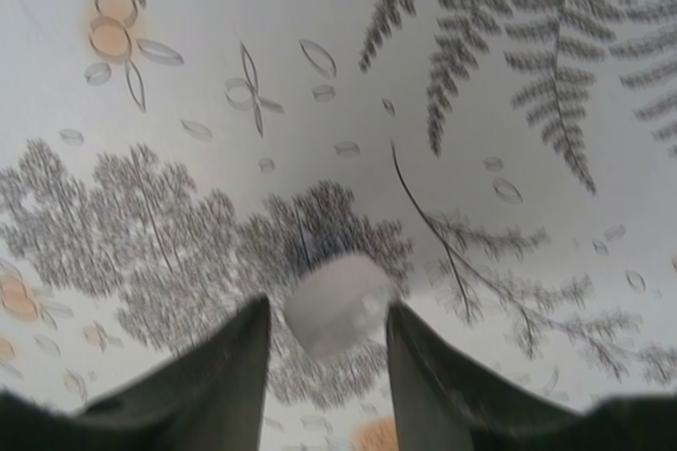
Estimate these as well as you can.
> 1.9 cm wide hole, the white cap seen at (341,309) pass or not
no
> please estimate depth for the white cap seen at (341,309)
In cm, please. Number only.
13.2
